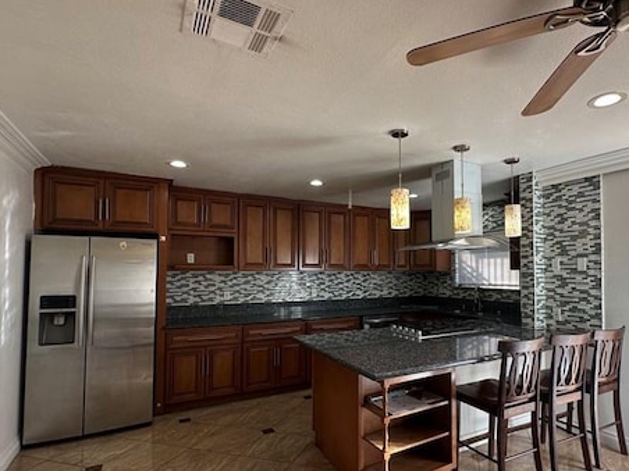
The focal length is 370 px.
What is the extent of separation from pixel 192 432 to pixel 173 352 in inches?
31.9

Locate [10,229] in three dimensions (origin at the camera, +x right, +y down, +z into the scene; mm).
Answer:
(-2093, -22, 2867)

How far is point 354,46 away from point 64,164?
290cm

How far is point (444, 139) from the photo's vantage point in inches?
95.4

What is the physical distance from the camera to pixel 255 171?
341 centimetres

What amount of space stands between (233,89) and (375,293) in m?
4.01

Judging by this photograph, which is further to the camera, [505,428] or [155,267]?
[155,267]

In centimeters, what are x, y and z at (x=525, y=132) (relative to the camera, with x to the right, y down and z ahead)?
(138, -67, 227)

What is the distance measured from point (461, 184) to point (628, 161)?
122 cm

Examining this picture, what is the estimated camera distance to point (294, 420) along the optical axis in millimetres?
3282

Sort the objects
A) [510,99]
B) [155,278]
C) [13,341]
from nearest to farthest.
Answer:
1. [510,99]
2. [13,341]
3. [155,278]

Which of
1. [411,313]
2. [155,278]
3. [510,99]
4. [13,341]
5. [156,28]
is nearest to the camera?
[156,28]

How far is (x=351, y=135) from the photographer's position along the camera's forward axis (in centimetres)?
243

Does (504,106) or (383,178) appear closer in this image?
(504,106)

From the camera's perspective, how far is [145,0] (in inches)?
52.1

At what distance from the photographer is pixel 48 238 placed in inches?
124

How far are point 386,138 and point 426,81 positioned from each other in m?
0.76

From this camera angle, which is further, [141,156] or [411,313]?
[411,313]

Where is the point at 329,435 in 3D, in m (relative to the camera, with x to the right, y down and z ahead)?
(0.12, 1.43, 2.52)

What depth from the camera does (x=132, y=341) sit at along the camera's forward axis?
3337 mm

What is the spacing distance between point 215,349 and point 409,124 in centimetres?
290

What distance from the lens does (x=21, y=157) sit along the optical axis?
9.71 feet

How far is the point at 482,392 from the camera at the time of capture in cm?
223
